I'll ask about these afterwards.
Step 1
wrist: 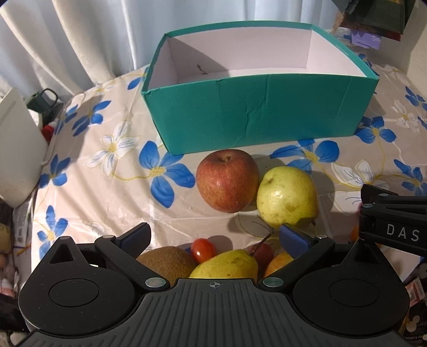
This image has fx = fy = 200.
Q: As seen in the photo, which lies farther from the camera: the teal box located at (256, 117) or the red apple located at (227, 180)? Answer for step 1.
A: The teal box
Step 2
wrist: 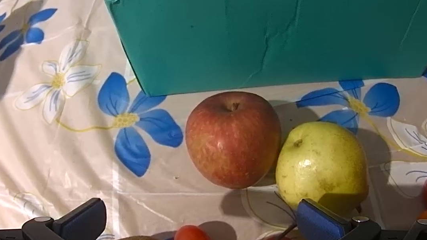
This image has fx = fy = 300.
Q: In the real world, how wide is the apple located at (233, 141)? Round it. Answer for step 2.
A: 6 cm
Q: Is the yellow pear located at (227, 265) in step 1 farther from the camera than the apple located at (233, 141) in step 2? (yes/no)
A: No
